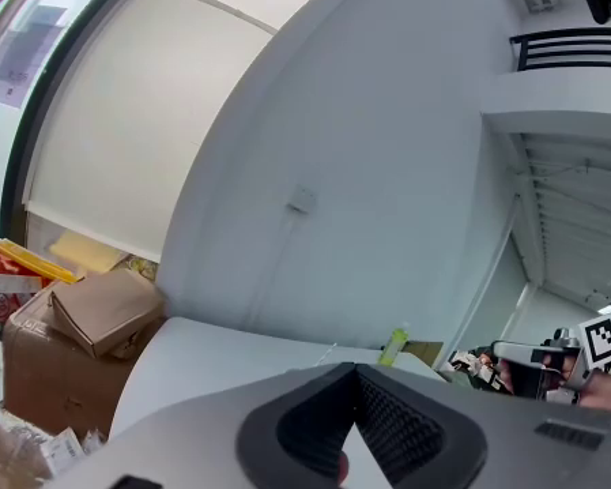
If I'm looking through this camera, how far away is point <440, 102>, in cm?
Around 83.1 cm
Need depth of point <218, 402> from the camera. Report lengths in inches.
Around 2.5 in
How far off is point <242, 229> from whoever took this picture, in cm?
Around 68.4 cm
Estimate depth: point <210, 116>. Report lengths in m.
Around 0.782 m
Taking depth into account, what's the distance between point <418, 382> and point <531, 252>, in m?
Around 4.518 m
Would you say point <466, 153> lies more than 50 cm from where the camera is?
Yes
